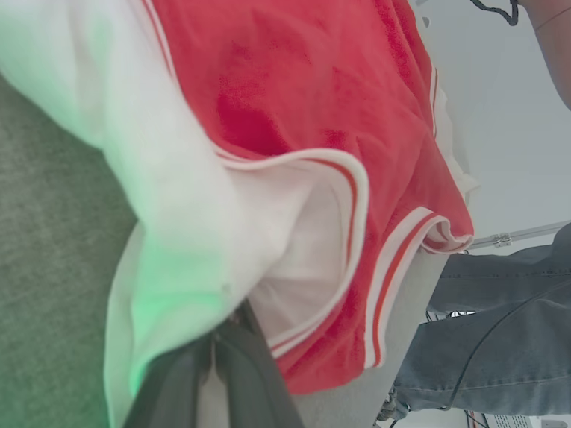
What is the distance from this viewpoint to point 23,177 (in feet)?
0.24

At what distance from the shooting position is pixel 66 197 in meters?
0.08

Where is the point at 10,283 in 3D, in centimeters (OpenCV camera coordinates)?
(-5.7, 1.5, 6.8)

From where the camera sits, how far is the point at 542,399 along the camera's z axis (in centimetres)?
65.5

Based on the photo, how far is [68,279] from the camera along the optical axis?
3.07 inches

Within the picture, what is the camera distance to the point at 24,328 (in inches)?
2.71

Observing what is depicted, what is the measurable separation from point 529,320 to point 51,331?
774 millimetres

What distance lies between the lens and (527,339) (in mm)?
669

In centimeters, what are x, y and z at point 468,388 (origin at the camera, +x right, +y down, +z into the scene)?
(31.8, 30.8, 70.3)

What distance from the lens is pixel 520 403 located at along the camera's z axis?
671 millimetres

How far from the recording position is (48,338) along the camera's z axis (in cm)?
7.2

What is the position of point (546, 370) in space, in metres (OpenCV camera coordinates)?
(0.409, 0.248, 0.646)

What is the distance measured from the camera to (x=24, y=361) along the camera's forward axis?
6.8 centimetres
